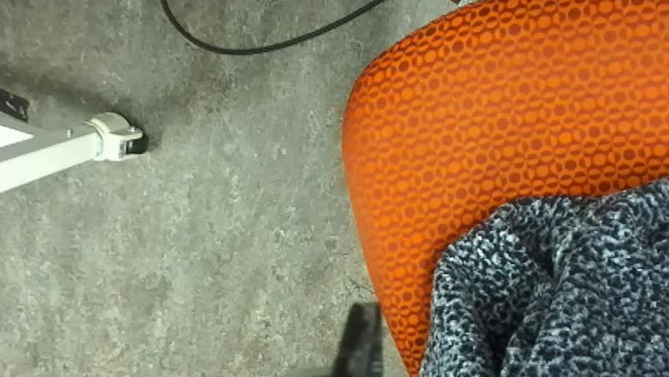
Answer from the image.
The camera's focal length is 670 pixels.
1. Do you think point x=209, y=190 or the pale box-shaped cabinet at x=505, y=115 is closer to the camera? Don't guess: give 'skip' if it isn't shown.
skip
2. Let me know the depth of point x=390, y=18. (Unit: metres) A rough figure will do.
The estimated depth of point x=390, y=18 from the camera is 1.2m.
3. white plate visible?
No.
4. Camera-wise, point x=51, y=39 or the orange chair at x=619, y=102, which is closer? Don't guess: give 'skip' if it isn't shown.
When point x=51, y=39 and the orange chair at x=619, y=102 are compared by distance to the camera, the closer is the orange chair at x=619, y=102.
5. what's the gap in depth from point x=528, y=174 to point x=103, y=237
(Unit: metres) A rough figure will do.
The additional distance from the camera to point x=103, y=237, beyond point x=528, y=174, is 1.1m.
